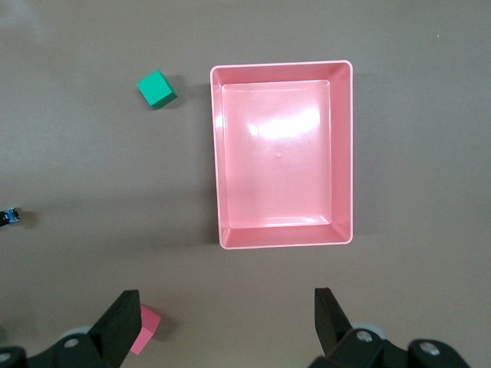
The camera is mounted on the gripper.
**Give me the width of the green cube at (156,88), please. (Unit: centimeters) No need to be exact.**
Maybe 5 centimeters.

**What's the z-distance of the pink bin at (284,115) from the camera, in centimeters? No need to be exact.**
The depth is 60 centimeters.

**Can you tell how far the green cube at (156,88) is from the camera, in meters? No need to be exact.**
I'd say 0.55 meters.

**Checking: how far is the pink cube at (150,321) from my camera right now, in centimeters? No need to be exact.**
Somewhere near 64 centimeters.

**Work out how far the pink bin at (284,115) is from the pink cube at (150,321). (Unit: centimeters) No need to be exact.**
About 53 centimeters.

